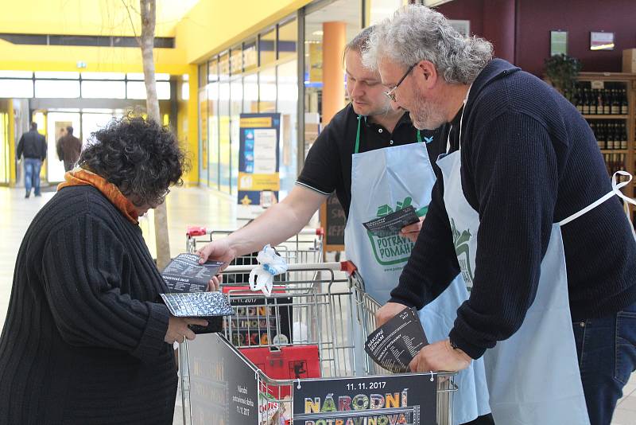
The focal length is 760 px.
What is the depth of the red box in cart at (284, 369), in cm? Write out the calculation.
Opposite edges: (239, 351), (318, 347)
Real span ≈ 27.1 cm
Span in the image = √((318 − 239)² + (351 − 347)²) = 79 px
Distance = focal length × real span / span in the image = 760 × 27.1 / 79 = 260.7 cm
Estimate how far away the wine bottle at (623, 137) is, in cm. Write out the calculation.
Opposite edges: (624, 121), (624, 149)
Real span ≈ 37.0 cm
Span in the image = 149 − 121 = 28 px
Distance = focal length × real span / span in the image = 760 × 37.0 / 28 = 1004.3 cm
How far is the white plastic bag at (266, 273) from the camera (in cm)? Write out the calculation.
Opposite edges: (277, 252), (251, 291)
Real span ≈ 15.2 cm
Span in the image = √((277 − 251)² + (291 − 252)²) = 47 px
Distance = focal length × real span / span in the image = 760 × 15.2 / 47 = 245.8 cm
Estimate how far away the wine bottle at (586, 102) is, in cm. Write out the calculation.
Opposite edges: (588, 94), (586, 113)
Real span ≈ 25.5 cm
Span in the image = √((588 − 586)² + (113 − 94)²) = 19 px
Distance = focal length × real span / span in the image = 760 × 25.5 / 19 = 1020.0 cm
